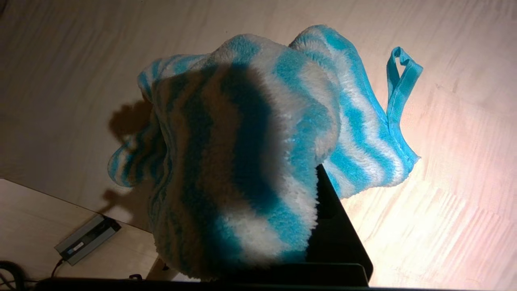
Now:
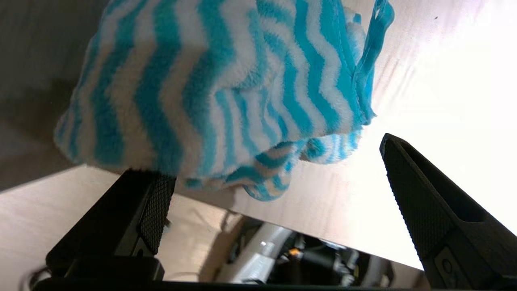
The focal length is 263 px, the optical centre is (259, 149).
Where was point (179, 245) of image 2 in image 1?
[127, 251]
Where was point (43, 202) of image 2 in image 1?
out of view
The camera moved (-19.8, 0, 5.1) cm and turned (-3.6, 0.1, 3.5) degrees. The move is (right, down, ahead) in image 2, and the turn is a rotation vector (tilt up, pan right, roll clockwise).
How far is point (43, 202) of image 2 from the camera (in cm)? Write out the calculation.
In image 1: out of view, so can't triangulate
Estimated depth ≈ 92.9 cm
